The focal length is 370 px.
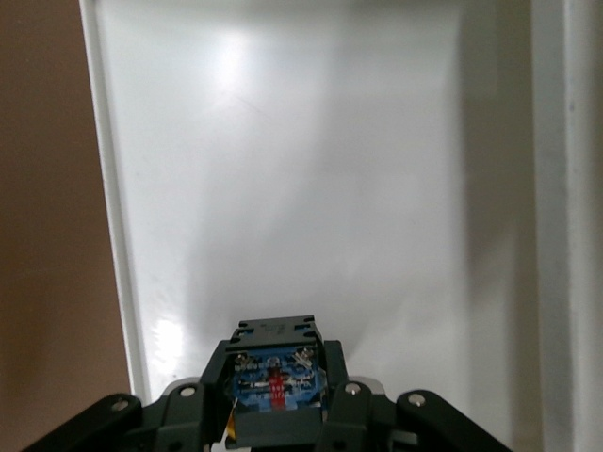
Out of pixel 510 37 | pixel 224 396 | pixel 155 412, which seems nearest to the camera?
pixel 155 412

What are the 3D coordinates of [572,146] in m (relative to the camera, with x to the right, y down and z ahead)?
(0.071, -0.021, 0.095)

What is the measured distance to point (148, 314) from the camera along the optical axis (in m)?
0.170

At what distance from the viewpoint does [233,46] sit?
156mm

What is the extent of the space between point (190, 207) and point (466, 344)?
0.146 metres

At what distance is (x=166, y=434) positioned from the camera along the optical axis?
90 mm

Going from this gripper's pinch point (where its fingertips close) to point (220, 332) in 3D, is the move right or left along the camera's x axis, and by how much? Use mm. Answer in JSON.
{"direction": "left", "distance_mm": 29}

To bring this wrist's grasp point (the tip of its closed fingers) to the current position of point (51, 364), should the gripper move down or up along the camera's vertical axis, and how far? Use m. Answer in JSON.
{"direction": "down", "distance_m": 0.059}

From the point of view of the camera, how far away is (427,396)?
4.23 inches

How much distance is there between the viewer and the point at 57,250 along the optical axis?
0.997 feet

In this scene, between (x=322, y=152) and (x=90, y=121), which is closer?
(x=322, y=152)

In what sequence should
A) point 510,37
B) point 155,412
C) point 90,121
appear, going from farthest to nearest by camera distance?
point 90,121, point 510,37, point 155,412

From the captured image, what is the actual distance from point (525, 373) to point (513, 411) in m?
0.021

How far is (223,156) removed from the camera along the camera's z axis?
16.2cm

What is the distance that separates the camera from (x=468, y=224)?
16.8cm

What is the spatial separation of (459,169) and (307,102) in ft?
0.246

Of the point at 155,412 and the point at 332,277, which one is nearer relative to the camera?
the point at 155,412

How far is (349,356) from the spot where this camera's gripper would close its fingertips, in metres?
0.035

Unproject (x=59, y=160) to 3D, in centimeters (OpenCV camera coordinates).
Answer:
(-20.1, -5.5, 29.7)

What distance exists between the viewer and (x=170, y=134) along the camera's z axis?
0.523 feet

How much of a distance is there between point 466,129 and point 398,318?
92 mm

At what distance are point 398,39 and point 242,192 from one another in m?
0.095

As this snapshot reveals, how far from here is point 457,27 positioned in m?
0.157

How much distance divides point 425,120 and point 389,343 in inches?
4.14

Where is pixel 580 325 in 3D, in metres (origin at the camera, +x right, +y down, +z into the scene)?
(0.077, 0.027, 0.100)

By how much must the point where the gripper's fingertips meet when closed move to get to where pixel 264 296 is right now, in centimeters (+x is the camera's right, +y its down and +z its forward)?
(-0.8, -2.8, 0.7)
